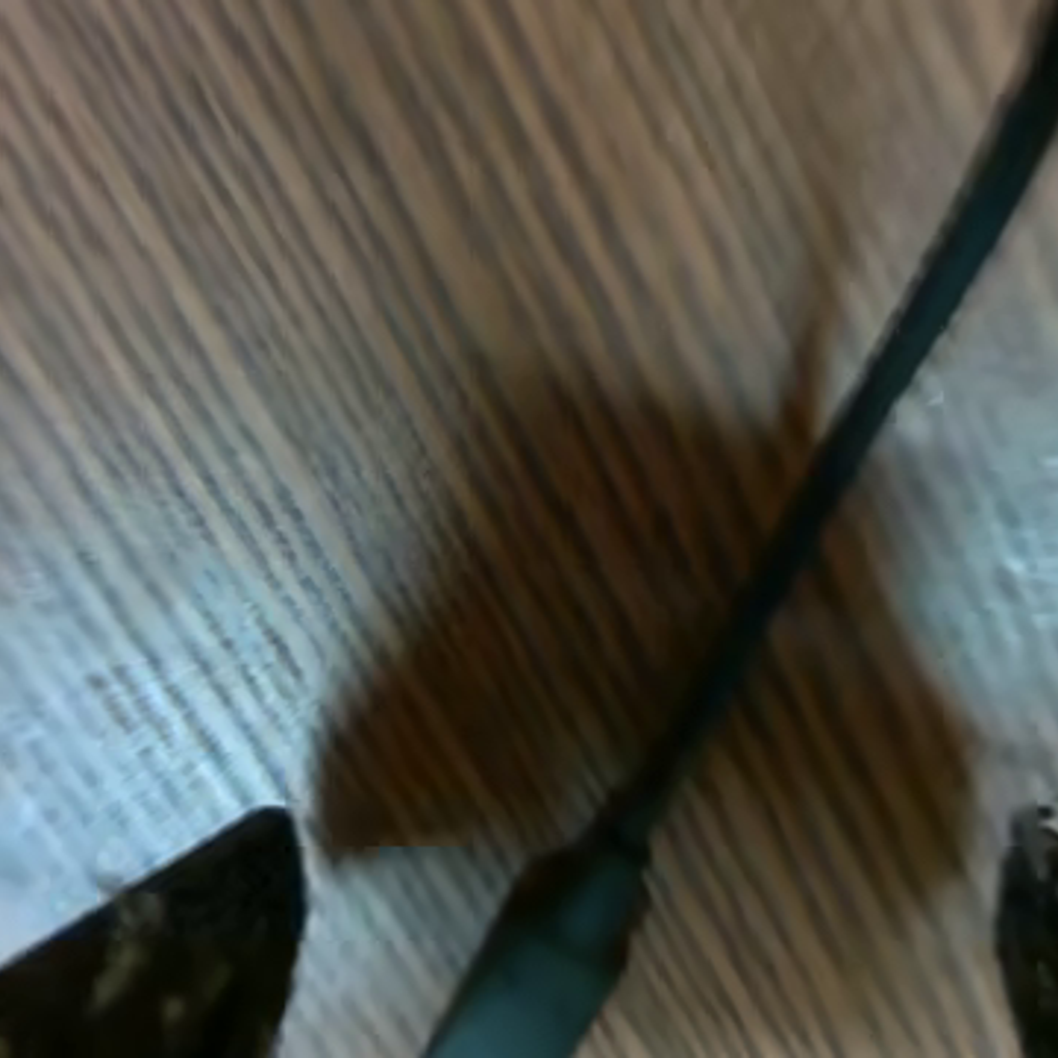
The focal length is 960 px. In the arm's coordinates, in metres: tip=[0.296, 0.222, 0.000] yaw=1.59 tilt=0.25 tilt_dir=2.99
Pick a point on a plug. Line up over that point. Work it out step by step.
Plug: pixel (551, 947)
Going straight down, the gripper lands at: (652, 834)
Error right in the image ≈ -0.010 m
Error up in the image ≈ -0.010 m
Image right, in the arm's axes = (cos(yaw), sin(yaw)) = (cos(1.59), sin(1.59)) = (-0.019, 1.000)
Image up, in the arm's axes = (-sin(yaw), cos(yaw)) = (-1.000, -0.019)
Move = error right × image right + error up × image up = -0.010 × (-0.019, 1.000) + (-0.010) × (-1.000, -0.019) = (0.010, -0.010) m
New position = tip + move = (0.296, 0.222) + (0.010, -0.010) = (0.306, 0.212) m
Length of the move = √(0.010² + (-0.010)²) = 0.014 m
Lined up before the move (within 0.02 m)? 0.014 < 0.02, so yes
